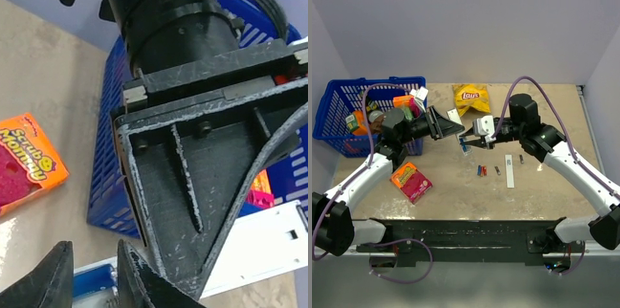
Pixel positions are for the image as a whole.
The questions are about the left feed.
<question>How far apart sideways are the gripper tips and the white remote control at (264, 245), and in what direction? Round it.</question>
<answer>Looks like 3 inches to the right.</answer>
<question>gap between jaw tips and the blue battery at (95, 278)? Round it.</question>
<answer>I estimate 1 inch.</answer>
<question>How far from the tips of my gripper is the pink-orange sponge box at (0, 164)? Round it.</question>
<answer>approx 13 inches</answer>
